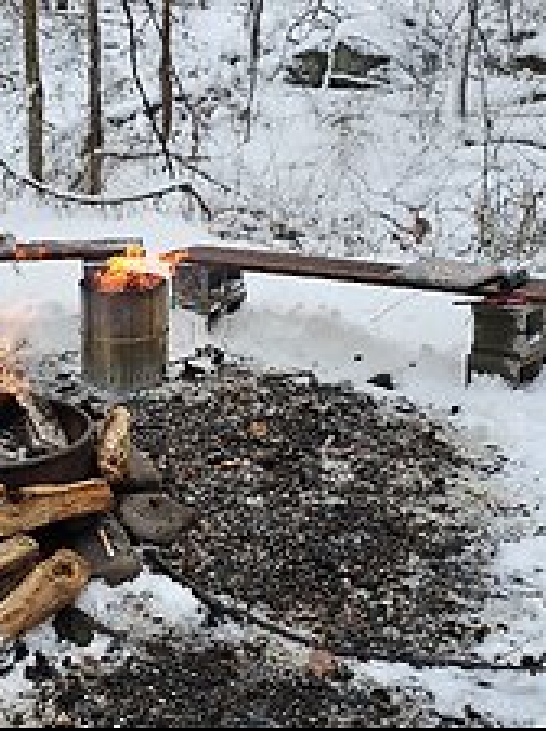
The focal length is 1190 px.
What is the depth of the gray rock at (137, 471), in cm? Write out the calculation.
Edge pixels: (116, 485), (161, 484)
Actual size ≈ 18.3 cm
Size in pixels = √((161 − 116)² + (485 − 484)²) = 45 px
Depth = focal length × actual size / size in pixels = 1190 × 18.3 / 45 = 483.9 cm
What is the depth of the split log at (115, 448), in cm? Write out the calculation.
Edge pixels: (115, 406), (115, 483)
Actual size ≈ 30.3 cm
Size in pixels = 483 − 406 = 77 px
Depth = focal length × actual size / size in pixels = 1190 × 30.3 / 77 = 468.3 cm
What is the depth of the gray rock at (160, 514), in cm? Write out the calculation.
Edge pixels: (115, 513), (195, 513)
Actual size ≈ 31.2 cm
Size in pixels = 195 − 115 = 80 px
Depth = focal length × actual size / size in pixels = 1190 × 31.2 / 80 = 464.1 cm
